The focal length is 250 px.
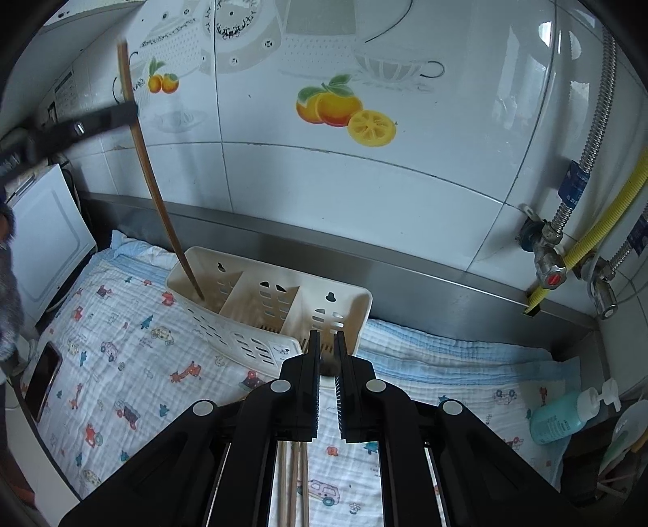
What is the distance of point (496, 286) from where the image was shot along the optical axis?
0.273m

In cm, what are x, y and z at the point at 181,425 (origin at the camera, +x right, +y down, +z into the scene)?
(-4.0, 4.2, 5.2)

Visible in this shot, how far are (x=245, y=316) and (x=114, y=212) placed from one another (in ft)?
1.460

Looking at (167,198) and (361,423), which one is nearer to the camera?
(361,423)

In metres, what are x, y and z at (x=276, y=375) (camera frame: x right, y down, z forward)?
(-0.058, 0.123, 0.289)

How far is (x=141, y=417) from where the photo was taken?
232mm

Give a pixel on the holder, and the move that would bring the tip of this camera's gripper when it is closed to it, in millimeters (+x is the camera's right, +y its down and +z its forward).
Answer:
(348, 302), offset (23, -11, 107)

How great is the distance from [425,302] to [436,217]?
0.383ft

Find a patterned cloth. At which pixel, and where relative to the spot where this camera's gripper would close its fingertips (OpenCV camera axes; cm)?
[121, 365], offset (-31.4, 10.2, 14.5)

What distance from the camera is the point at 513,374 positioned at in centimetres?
29.7

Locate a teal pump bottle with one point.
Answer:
(566, 413)

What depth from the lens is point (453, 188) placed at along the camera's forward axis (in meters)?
0.220

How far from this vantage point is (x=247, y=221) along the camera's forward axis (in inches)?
12.81

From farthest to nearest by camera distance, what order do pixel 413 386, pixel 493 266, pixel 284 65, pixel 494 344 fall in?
1. pixel 494 344
2. pixel 413 386
3. pixel 493 266
4. pixel 284 65

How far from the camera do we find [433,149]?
0.199 meters

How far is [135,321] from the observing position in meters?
0.326

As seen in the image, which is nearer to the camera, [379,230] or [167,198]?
[379,230]

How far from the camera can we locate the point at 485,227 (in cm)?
23.5

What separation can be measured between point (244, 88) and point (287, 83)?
0.051 m

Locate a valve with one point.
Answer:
(549, 260)

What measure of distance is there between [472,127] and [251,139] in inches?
9.12

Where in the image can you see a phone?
[43,385]
